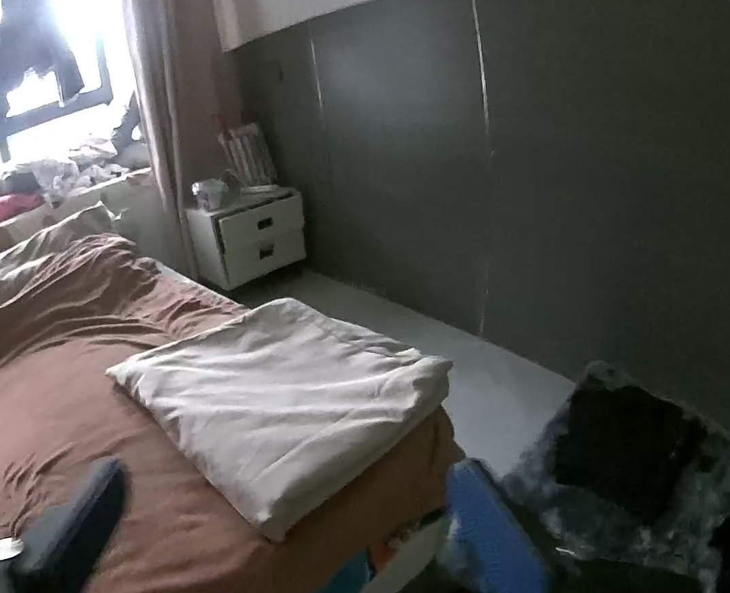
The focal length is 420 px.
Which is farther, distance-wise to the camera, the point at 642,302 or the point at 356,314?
the point at 356,314

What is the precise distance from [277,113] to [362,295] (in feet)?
3.227

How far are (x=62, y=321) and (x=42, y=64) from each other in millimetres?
1865

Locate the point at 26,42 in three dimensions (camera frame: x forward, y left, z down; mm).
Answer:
(1380, 1676, -1469)

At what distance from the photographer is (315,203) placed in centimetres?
195.0

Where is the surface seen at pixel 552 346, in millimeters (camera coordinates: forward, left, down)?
(1499, -727, 170)

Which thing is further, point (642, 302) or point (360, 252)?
point (360, 252)

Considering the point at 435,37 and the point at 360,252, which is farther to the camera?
the point at 360,252

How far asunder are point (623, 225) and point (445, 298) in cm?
78.6

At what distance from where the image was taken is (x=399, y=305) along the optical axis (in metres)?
1.937

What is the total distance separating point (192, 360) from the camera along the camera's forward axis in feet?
1.858

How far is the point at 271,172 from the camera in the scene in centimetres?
204.3

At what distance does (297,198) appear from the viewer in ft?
6.604

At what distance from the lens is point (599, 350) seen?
138.8 centimetres

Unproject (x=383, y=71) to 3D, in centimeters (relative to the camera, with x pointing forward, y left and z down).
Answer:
(153.0, -11.0, -91.1)

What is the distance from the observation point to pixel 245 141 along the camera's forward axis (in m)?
1.988

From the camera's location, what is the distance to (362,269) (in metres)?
1.917

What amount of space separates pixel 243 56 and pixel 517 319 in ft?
5.908

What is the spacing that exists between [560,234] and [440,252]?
0.496m

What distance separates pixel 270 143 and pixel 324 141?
1.137 feet

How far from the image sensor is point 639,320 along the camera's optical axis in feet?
4.134
